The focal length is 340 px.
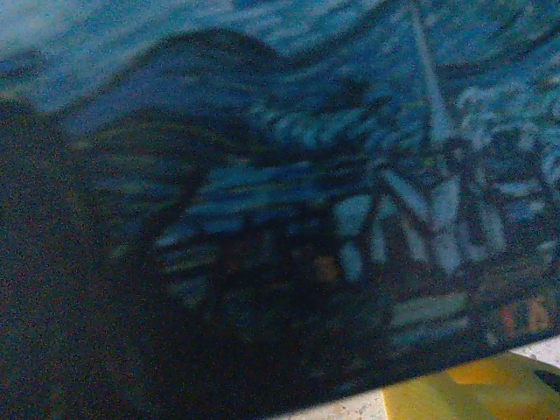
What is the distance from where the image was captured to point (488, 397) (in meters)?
0.056
